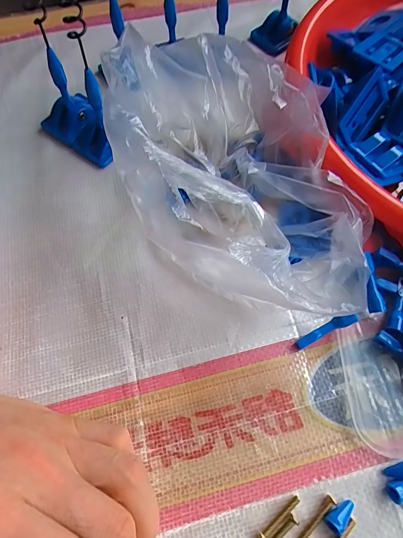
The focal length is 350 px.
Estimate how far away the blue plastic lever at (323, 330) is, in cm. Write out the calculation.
Opposite edges: (296, 345), (356, 315)
Actual size ~ 4.0 cm
Size in pixels = sqrt((356 - 296)**2 + (345 - 315)**2) = 67 px
Depth = focal length * actual size / size in pixels = 350 * 4.0 / 67 = 20.9 cm
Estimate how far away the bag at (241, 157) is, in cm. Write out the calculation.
Opposite edges: (235, 39), (235, 303)
Actual size ~ 16.7 cm
Size in pixels = 303 - 39 = 264 px
Depth = focal length * actual size / size in pixels = 350 * 16.7 / 264 = 22.1 cm
